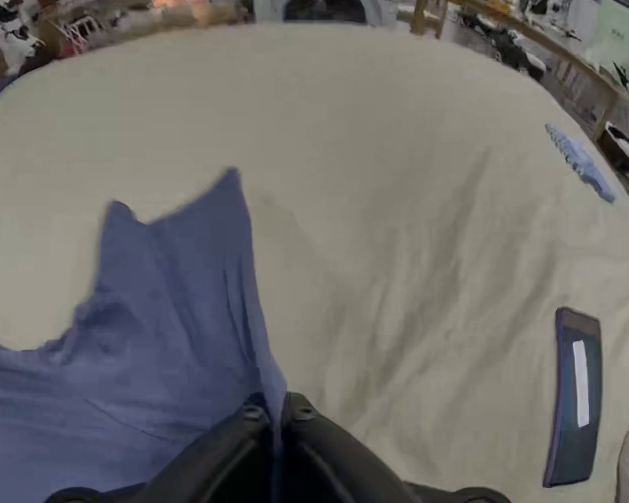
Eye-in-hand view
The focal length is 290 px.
farther one between pixel 312,34 and pixel 156,134	Pixel 312,34
pixel 460,458 camera range	14.6 cm
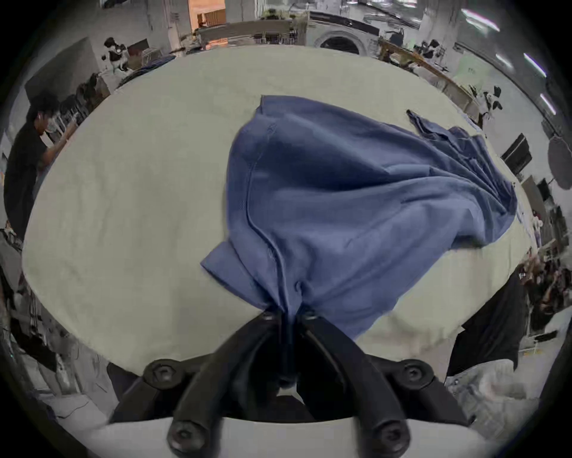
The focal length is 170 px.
farther one between pixel 221,124 and pixel 308,196	Pixel 221,124
pixel 341,146 camera range	13.7 cm
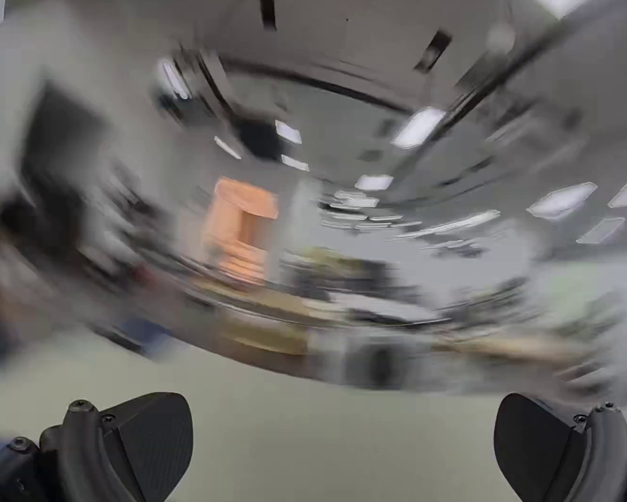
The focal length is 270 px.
farther one between pixel 336,488 and pixel 299,416	Pixel 299,416
pixel 466,409 camera range	99.4 cm
